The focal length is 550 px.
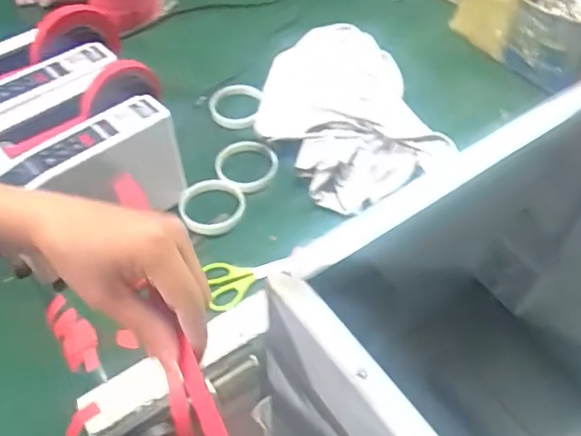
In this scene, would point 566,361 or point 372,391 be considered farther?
point 566,361

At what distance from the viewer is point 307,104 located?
780mm

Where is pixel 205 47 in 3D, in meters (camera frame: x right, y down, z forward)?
(-0.156, -0.313, 1.006)

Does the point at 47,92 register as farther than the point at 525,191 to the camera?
Yes

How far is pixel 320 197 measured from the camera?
0.708m

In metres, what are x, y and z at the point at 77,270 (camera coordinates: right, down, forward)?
(-0.111, 0.027, 0.285)

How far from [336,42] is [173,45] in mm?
309

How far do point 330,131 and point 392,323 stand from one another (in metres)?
0.285

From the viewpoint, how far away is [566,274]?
518 millimetres

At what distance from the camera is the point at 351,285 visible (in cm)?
62.4

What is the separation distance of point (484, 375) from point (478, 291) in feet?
0.296

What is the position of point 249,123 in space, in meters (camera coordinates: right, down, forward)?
(-0.061, -0.142, 0.827)

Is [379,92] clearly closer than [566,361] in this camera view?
No

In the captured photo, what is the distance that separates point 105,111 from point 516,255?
0.474 meters

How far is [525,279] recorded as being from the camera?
1.728 feet

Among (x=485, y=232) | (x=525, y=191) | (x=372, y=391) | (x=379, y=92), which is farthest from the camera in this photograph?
(x=379, y=92)

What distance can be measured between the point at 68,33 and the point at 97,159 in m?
0.223

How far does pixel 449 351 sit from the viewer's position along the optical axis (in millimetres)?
612

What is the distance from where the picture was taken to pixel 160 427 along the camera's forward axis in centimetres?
56.4

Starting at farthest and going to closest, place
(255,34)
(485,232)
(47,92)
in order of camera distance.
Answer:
(255,34) → (47,92) → (485,232)

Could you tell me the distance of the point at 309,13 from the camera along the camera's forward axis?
110.0 centimetres

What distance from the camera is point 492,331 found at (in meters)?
0.595

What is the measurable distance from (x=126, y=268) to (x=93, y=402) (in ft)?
1.139
